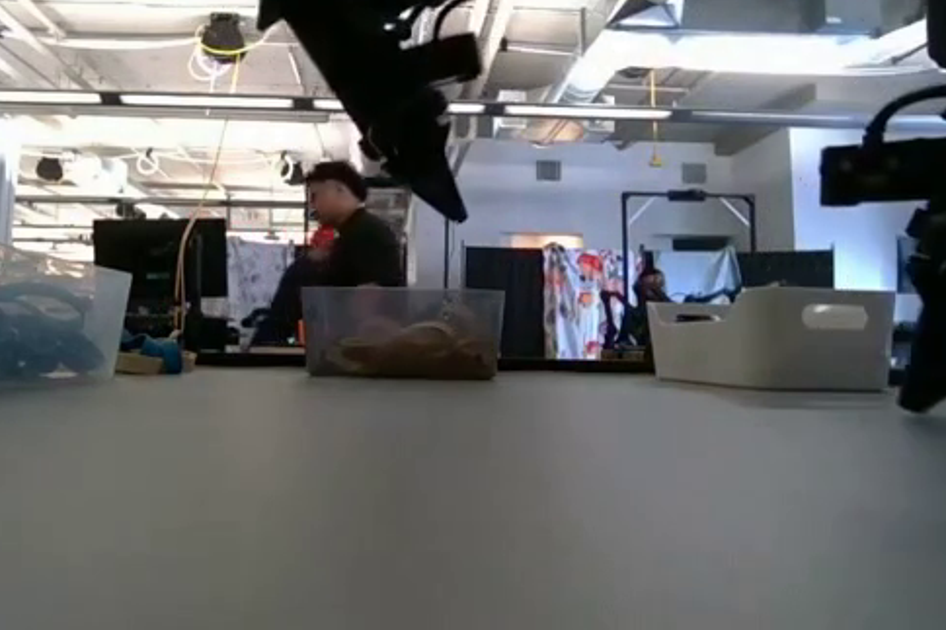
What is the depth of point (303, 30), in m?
0.465
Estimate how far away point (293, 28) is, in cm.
47.2
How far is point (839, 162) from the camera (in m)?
0.317
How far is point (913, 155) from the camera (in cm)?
30.5
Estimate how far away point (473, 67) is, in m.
0.470
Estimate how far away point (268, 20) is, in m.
0.467
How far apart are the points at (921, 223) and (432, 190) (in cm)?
29.0
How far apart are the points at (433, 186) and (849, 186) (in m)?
0.254
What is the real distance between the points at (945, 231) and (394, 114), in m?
0.280
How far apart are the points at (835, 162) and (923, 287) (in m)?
0.071
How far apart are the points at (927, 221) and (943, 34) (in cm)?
7.4
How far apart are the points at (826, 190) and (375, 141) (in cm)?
25.5
